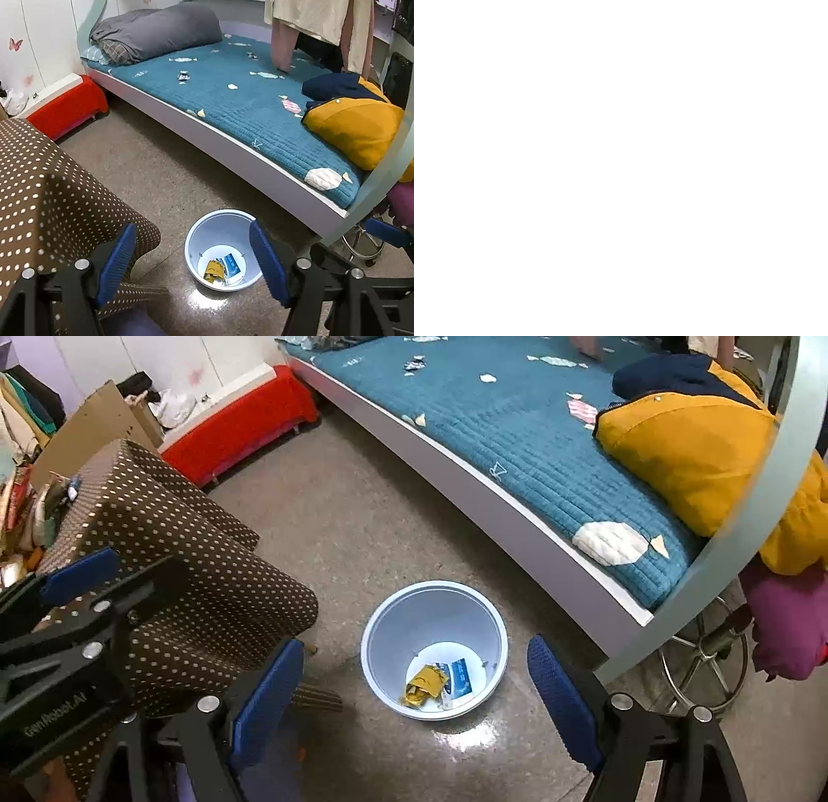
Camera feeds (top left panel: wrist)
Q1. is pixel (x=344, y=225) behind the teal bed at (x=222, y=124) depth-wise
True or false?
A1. false

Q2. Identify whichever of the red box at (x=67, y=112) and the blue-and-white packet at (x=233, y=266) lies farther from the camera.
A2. the red box

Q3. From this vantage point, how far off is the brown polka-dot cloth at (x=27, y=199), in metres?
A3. 0.112 m

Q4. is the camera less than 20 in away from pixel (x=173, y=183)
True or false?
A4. false

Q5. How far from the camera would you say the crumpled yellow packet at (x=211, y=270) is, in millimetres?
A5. 646 mm

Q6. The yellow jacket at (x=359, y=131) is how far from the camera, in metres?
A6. 0.404 m

